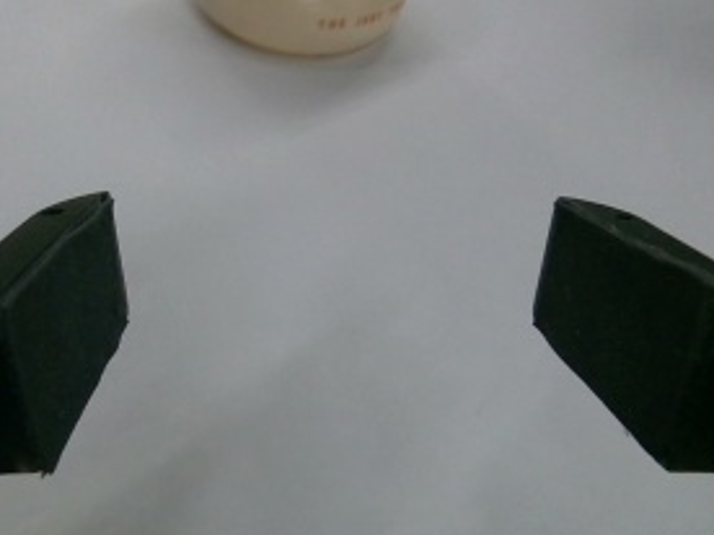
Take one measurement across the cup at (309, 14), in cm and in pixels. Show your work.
Physical size ≈ 8.7 cm
Edges: (203, 14), (399, 14)
Apparent size = 399 - 203 = 196 px
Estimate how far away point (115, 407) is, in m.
0.149
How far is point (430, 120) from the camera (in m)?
0.239
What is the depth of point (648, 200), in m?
0.229
